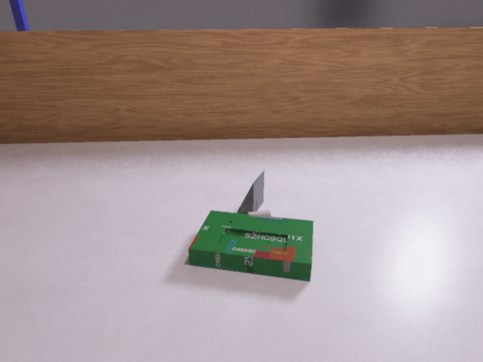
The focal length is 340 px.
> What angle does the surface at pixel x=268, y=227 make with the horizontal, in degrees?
0
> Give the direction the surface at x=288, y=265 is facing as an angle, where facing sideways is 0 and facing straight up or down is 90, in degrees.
1
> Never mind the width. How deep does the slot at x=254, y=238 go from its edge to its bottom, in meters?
0.006
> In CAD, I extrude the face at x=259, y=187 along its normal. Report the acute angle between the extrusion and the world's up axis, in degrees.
90
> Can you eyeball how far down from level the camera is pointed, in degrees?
25
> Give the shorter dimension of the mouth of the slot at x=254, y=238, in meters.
0.040
